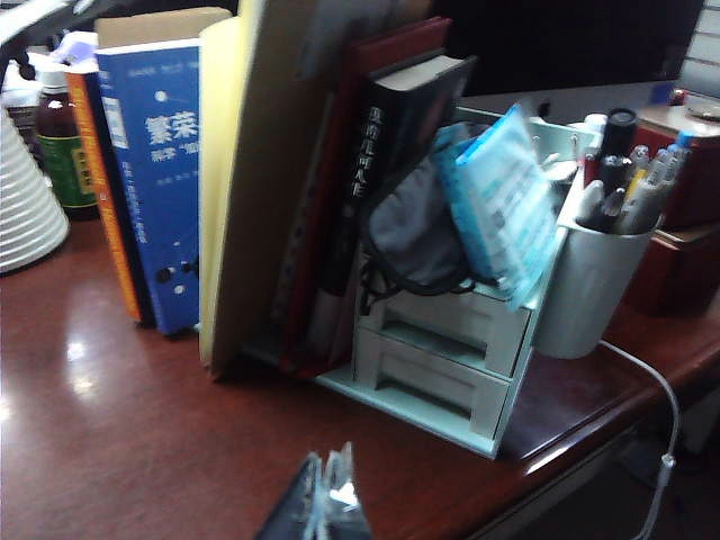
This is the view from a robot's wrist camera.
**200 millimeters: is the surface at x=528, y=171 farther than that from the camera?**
Yes

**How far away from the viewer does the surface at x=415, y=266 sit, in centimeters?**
32.6 centimeters from the camera.

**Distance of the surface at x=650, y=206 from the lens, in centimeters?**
Estimated at 26.6 centimeters.

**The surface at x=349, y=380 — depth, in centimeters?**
Close to 41.9 centimeters.

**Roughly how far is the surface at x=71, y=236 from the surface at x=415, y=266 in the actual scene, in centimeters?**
Estimated: 46.8 centimeters.

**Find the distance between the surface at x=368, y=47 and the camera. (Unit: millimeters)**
It's 309 millimeters away.

